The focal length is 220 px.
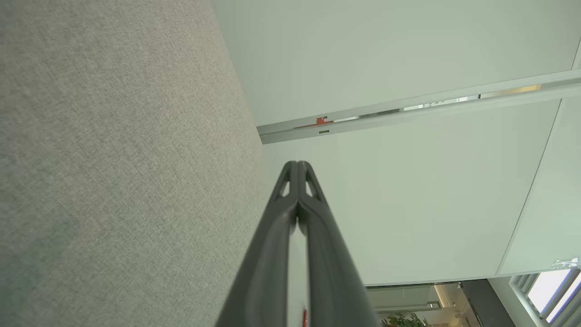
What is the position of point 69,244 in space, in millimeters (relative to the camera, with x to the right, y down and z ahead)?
(-127, 51, 121)

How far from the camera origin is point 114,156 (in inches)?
5.99

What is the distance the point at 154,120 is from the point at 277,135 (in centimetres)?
60.9

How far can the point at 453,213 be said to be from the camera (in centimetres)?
86.3

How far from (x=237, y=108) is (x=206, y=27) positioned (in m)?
0.120

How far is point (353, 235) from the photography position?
1010 mm

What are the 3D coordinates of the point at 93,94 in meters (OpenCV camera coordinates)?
(-0.132, -0.042, 0.144)

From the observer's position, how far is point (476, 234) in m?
0.902

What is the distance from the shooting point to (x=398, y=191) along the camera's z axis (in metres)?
0.853

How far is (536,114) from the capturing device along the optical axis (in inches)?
24.85

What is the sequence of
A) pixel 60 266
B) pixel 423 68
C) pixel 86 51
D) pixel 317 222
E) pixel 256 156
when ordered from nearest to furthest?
1. pixel 317 222
2. pixel 60 266
3. pixel 86 51
4. pixel 256 156
5. pixel 423 68

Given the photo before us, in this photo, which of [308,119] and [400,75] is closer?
[400,75]

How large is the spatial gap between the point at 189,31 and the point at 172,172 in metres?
0.178

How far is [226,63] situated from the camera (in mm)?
354

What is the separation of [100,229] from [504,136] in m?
0.978

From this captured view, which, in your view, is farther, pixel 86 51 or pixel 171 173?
pixel 171 173

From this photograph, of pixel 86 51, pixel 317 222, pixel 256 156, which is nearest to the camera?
pixel 317 222

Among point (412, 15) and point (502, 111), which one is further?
point (502, 111)

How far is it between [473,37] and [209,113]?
0.701 meters

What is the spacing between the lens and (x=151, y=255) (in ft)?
0.555

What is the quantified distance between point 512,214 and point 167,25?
1.215m

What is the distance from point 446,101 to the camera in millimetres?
655

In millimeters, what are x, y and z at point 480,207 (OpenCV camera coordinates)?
(733, 196, 828)
